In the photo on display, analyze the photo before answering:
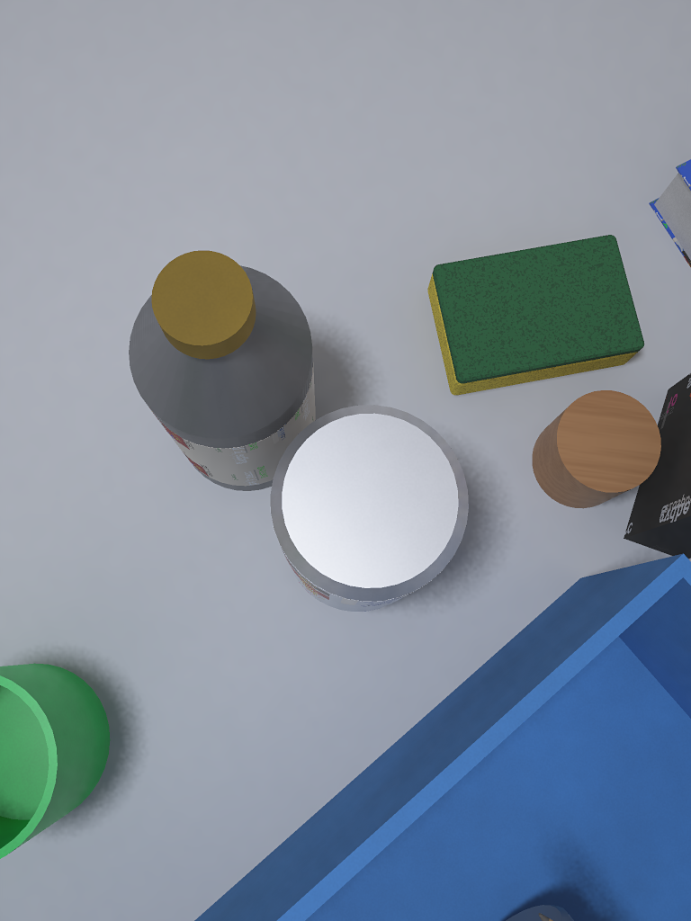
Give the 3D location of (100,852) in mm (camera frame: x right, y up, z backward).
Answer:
(-105, -168, -383)

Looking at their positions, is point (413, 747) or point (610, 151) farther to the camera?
point (610, 151)

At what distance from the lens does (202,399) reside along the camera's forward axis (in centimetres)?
29.3

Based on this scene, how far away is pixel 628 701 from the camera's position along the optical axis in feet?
1.305

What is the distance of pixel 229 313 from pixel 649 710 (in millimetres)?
265

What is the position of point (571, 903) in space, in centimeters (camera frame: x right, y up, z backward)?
(9.7, -18.9, -38.1)

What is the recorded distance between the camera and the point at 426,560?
289mm

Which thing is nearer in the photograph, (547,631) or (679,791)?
(547,631)

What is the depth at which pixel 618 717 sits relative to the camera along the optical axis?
0.396m

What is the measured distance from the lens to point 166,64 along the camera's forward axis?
1.502 ft

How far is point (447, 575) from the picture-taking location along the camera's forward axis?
1.345ft

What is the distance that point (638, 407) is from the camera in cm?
38.0

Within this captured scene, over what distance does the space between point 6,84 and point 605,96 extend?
0.306 meters

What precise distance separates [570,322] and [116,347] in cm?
21.4

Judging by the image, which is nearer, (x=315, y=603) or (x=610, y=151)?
(x=315, y=603)

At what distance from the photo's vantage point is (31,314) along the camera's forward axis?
43.0cm

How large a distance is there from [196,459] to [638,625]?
193mm
